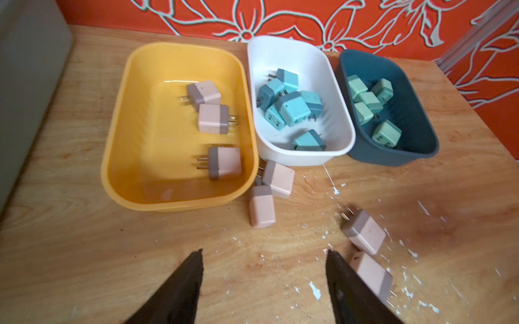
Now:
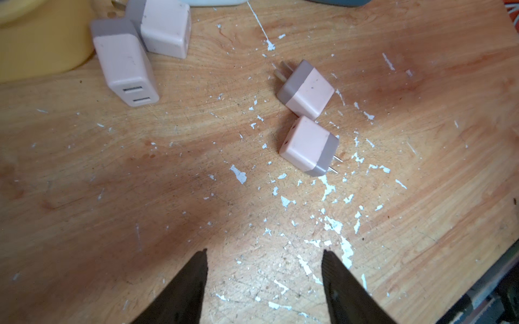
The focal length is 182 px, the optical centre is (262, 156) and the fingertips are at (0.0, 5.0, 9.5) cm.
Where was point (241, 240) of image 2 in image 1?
out of view
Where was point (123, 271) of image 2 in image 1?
out of view
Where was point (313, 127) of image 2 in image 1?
[373, 263]
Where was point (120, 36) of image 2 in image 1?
[267, 196]
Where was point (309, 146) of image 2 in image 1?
[371, 279]
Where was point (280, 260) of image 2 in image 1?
out of view
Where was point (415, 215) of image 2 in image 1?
out of view
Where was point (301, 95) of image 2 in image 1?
[363, 236]
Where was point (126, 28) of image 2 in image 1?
[269, 191]
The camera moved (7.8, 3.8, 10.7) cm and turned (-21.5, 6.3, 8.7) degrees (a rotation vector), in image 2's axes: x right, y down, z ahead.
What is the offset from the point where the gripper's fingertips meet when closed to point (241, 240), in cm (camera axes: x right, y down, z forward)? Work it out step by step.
Match in image 1: out of view, so can't triangulate
Depth ≈ 16.5 cm
Right of the camera ≈ -1.9 cm
Down from the camera ≈ 7.2 cm
From the fingertips = (right, down, depth) - fingertips = (-1.9, 7.2, 16.5) - (0.0, 5.0, 9.5) = (-1.9, 2.2, 7.0) cm
Is that point where the fingertips would close? no
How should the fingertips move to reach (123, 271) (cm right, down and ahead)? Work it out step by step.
Match in image 1: out of view, so can't triangulate
Depth ≈ 13.9 cm
Right of the camera ≈ -10.6 cm
Down from the camera ≈ 8.2 cm
From the fingertips = (right, down, depth) - fingertips = (-10.6, 8.2, 13.9) - (0.0, 5.0, 9.5) = (-10.6, 3.2, 4.4) cm
Is that point where the fingertips would close? no
